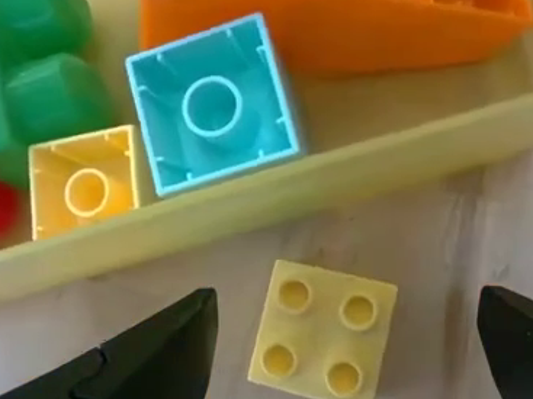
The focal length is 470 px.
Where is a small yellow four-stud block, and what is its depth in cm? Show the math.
Position in the image: (323, 330)
Endpoints: (308, 398), (337, 272)
Size in pixels = √((337 − 308)² + (398 − 272)²) = 129 px
Actual size ≈ 3.2 cm
Distance from the camera = focal length × actual size ÷ size in pixels = 470 × 3.2 ÷ 129 = 11.7 cm
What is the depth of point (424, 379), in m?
0.130
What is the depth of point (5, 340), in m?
0.153
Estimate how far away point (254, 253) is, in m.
0.143
